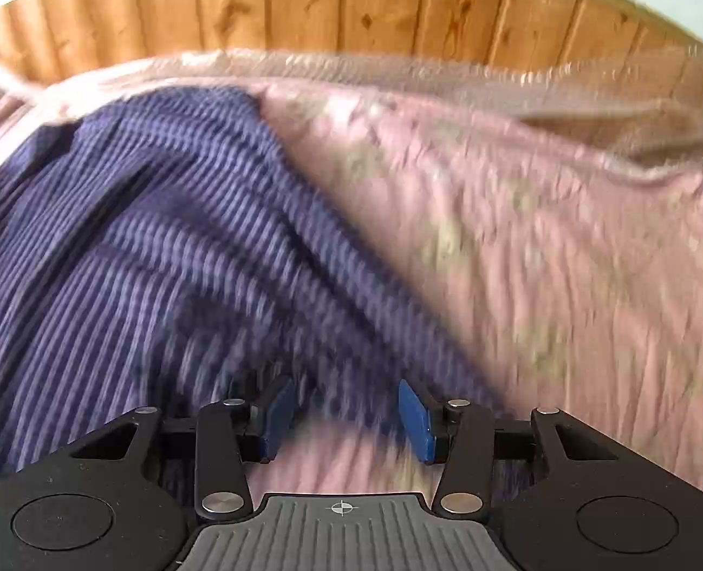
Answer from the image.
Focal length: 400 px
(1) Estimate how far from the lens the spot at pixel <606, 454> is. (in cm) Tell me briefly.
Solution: It's roughly 6.9 centimeters from the lens.
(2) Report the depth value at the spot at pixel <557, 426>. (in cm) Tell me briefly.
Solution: Roughly 8.3 centimeters from the viewpoint.
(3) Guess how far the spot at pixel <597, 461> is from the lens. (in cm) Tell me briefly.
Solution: 6.4 centimeters.
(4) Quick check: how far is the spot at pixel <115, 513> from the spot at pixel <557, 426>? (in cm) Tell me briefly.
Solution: Looks like 9.5 centimeters.
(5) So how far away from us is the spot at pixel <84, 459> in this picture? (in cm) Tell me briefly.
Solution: It's 6.2 centimeters away.
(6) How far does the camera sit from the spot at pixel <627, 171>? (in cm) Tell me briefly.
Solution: Looks like 48.1 centimeters.
